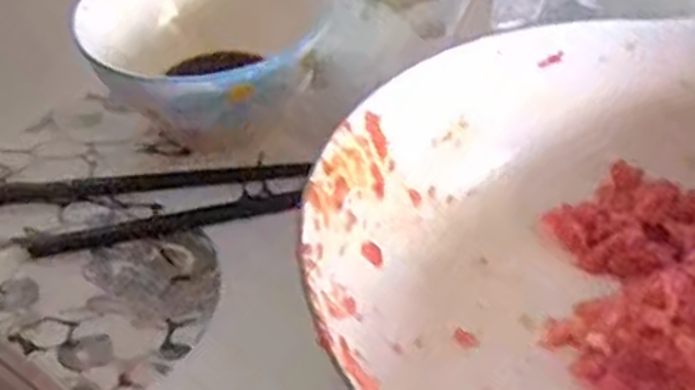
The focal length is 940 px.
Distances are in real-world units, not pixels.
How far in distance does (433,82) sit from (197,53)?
0.16 m

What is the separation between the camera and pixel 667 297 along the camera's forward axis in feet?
1.02

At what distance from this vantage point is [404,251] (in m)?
0.35

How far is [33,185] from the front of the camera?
1.380ft

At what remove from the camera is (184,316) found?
0.37m

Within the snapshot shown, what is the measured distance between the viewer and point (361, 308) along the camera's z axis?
0.33 meters

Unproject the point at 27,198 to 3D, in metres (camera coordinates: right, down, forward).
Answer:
(-0.145, 0.002, 0.418)

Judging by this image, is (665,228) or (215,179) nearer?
(665,228)

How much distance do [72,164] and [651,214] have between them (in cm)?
25.2

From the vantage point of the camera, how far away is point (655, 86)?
37.7 cm

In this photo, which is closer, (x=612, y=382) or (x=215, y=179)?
(x=612, y=382)

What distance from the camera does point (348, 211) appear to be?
33.1cm

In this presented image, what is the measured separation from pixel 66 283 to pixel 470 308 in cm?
16.2

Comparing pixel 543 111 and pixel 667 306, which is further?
pixel 543 111

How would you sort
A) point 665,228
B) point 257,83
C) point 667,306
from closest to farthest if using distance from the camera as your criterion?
point 667,306 → point 665,228 → point 257,83

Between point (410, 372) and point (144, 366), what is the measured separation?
9.9 cm

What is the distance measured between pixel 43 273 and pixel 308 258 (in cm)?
15.7

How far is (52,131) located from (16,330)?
12.3cm

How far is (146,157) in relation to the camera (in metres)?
0.44

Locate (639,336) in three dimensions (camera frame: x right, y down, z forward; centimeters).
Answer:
(9.1, 4.4, 30.7)

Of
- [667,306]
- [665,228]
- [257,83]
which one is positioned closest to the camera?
[667,306]

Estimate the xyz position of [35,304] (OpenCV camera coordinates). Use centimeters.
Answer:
(-12.5, 4.4, 37.2)

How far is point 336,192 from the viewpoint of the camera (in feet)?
1.05
